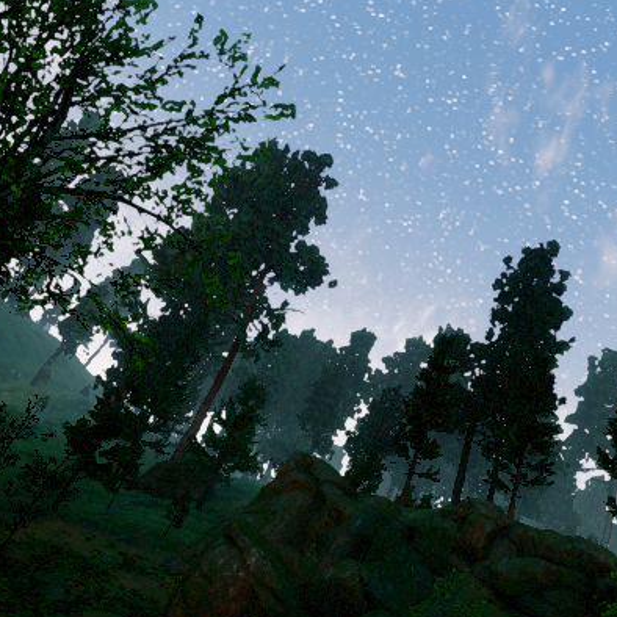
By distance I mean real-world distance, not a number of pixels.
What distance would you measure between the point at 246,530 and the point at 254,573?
2.33 m

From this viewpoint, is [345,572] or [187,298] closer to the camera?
[345,572]

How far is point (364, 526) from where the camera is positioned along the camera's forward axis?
115ft

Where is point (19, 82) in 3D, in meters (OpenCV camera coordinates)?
(-5.13, -4.02, 8.45)

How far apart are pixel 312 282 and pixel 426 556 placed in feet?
160

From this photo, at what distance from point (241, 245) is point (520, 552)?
49233 millimetres

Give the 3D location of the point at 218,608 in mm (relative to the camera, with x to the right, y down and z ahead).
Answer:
(-4187, 13639, 23308)

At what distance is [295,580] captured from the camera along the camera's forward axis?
26.6 meters

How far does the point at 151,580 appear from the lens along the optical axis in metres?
28.4

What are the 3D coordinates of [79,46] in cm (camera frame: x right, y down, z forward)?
(-621, -709, 1291)

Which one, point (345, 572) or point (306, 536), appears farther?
point (306, 536)

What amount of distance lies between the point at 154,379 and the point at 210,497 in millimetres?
17184

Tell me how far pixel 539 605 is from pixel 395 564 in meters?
8.36

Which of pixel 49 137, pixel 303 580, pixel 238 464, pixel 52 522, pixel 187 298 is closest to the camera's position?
pixel 49 137

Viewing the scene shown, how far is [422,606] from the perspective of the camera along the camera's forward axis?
29.7 m

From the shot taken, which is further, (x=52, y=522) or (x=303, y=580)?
(x=52, y=522)

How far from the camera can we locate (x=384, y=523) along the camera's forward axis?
36.7 m

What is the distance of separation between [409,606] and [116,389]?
26708 mm

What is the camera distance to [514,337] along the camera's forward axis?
63399 mm

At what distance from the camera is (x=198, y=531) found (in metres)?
50.7

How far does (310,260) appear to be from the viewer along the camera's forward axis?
72996mm

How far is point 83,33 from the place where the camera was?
38.8ft

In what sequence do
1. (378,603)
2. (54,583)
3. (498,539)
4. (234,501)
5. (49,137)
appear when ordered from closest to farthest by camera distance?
1. (49,137)
2. (54,583)
3. (378,603)
4. (498,539)
5. (234,501)
